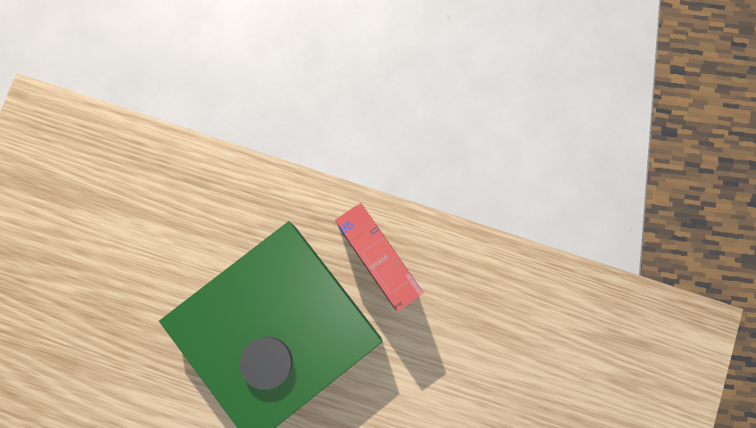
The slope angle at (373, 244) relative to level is 0°.
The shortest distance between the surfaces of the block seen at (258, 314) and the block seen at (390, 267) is 21 mm.
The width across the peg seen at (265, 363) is 34 mm.
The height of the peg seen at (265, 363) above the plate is 9 mm.
